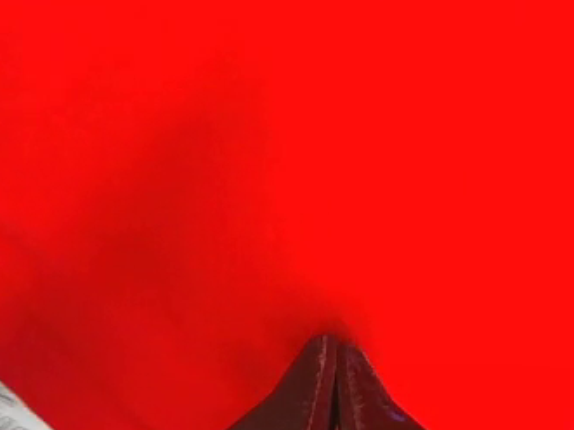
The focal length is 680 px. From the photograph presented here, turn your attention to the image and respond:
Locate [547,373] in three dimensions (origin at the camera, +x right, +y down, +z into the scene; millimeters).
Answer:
(60, 37, 150)

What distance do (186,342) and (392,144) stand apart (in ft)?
0.207

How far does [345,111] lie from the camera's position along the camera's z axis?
13.4 centimetres

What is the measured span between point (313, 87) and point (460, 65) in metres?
0.028

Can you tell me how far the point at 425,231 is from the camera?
0.462ft

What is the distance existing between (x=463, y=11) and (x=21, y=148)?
8.7 cm

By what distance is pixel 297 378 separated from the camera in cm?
11.5

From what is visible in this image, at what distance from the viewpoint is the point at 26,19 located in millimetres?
125

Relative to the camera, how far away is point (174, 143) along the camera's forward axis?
0.136m

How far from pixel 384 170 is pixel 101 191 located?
57 mm

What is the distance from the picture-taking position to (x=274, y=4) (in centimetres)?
12.6

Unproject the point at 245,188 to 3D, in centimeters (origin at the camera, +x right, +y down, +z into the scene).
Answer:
(-0.8, -0.5, 14.0)

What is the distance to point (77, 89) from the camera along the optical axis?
0.430ft

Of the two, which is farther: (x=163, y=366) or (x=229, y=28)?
(x=163, y=366)

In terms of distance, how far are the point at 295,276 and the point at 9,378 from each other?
0.067m

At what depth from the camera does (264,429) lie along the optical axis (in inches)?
3.62

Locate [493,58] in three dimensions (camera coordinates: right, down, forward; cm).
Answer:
(3.9, -3.0, 13.0)

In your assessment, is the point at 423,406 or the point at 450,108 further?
the point at 423,406

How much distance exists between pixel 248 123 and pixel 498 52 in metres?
0.050

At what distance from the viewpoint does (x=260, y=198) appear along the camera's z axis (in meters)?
0.140

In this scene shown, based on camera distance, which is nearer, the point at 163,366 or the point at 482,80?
the point at 482,80
